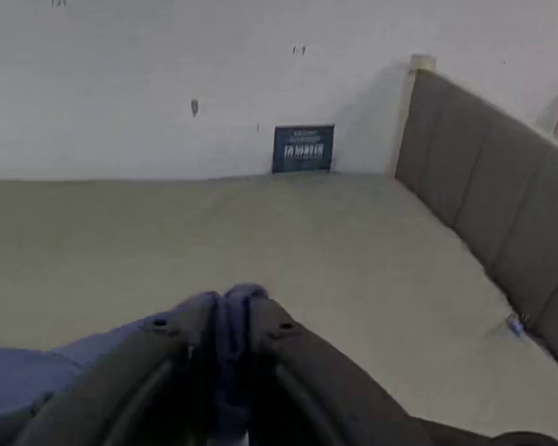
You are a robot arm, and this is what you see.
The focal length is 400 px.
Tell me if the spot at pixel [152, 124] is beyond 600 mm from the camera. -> yes
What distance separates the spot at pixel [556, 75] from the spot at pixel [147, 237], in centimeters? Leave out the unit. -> 153.4
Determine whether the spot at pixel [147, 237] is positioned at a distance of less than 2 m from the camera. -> yes
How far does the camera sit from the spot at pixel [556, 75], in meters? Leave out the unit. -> 1.263
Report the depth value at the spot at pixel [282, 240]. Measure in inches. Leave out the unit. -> 33.6
